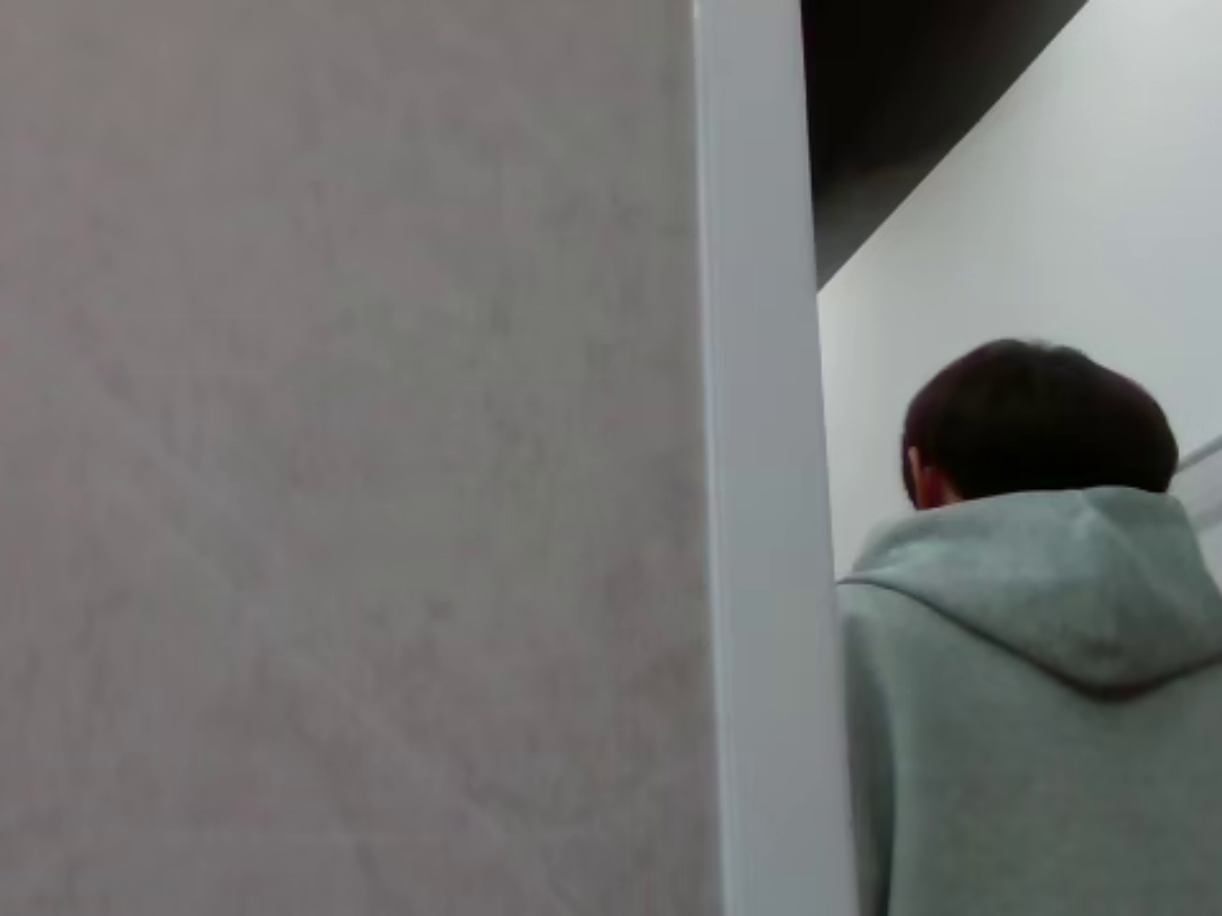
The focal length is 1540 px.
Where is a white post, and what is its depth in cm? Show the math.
Position in the image: (756, 577)
Endpoints: (705, 551), (830, 546)
Span in pixels = sqrt((830 - 705)^2 + (551 - 546)^2) = 125 px
Physical span: about 6.2 cm
Distance = focal length * physical span / span in pixels = 1540 * 6.2 / 125 = 76.4 cm
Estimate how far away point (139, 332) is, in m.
0.703
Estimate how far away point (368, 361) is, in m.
0.726
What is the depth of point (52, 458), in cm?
67.2
